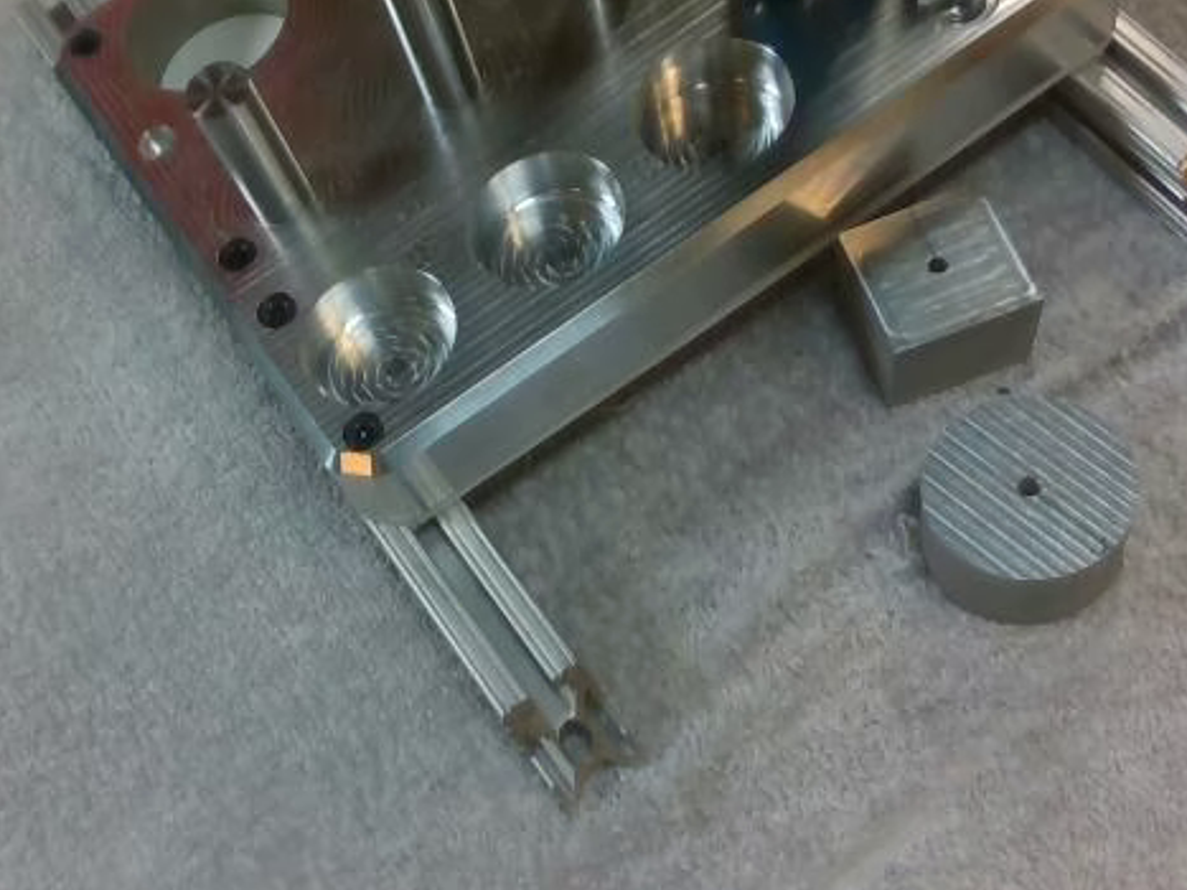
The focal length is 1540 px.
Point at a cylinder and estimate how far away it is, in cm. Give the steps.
Location: (235, 120)
Opposite edges: (206, 67), (290, 219)
Apparent size = √((290 - 206)² + (219 - 67)²) = 174 px
Physical size ≈ 4.5 cm
Distance from the camera = focal length · physical size / apparent size = 1540 · 4.5 / 174 = 39.8 cm
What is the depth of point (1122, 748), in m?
0.372
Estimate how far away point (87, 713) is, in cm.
43.3
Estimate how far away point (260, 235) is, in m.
0.411
